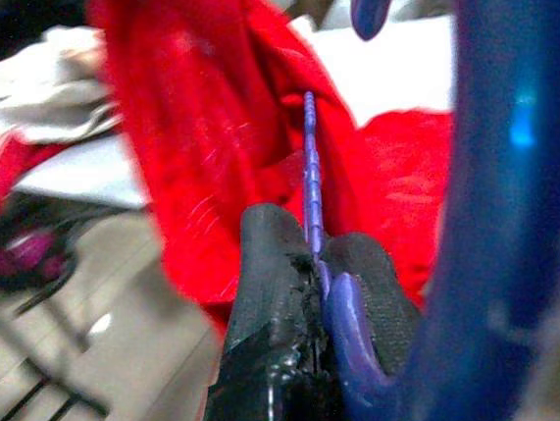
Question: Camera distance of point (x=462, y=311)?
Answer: The depth at point (x=462, y=311) is 5.1 cm.

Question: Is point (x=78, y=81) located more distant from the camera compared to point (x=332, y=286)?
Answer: yes

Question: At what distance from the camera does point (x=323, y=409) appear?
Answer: Along the camera's viewing axis, point (x=323, y=409) is 5.7 cm out.

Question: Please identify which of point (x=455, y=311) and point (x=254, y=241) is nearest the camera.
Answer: Comparing point (x=455, y=311) and point (x=254, y=241), the smaller distance from the camera belongs to point (x=455, y=311).

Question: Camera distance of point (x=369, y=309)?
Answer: The depth of point (x=369, y=309) is 6.2 cm.

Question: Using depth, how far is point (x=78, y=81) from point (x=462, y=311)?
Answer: A straight line from point (x=78, y=81) to point (x=462, y=311) would be 64.0 cm long.

